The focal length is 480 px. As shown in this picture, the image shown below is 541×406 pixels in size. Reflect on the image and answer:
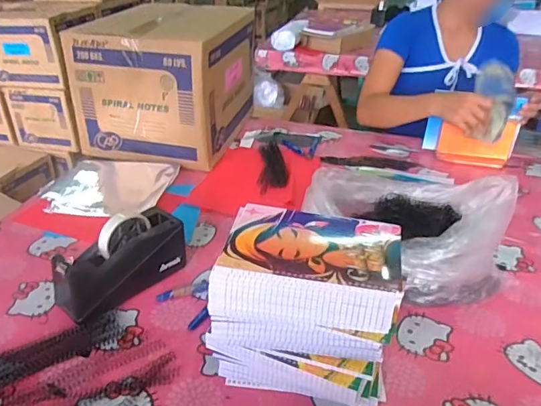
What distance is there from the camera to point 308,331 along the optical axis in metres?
0.550

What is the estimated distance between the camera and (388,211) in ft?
2.644

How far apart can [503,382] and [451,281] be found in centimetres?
14.2

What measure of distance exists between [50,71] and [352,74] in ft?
4.731

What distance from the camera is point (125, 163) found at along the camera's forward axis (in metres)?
1.170

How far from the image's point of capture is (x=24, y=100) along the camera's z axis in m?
2.360

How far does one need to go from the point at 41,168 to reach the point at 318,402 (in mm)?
2139

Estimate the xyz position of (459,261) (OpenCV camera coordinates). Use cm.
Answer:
(26.4, 8.2, 68.9)

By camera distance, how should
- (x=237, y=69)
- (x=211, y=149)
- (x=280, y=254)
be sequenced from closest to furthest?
(x=280, y=254) < (x=211, y=149) < (x=237, y=69)

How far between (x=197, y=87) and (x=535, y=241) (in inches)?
28.69

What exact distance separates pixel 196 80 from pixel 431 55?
71.1cm

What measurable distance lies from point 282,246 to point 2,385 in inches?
15.51

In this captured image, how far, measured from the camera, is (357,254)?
556 millimetres

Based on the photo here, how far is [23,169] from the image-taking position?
7.332 feet

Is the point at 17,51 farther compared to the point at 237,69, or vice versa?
the point at 17,51

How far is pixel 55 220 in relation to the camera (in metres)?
0.985

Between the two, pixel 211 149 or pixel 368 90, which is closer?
pixel 211 149

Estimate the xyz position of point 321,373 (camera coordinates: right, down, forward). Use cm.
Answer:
(5.8, 19.9, 56.2)

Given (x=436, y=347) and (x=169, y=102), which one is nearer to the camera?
(x=436, y=347)

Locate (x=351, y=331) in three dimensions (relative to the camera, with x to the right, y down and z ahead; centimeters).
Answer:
(8.6, 13.8, 51.9)

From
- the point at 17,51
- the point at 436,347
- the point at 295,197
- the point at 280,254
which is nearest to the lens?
the point at 280,254

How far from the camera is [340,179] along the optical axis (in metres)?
0.834

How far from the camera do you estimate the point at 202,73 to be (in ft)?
3.300
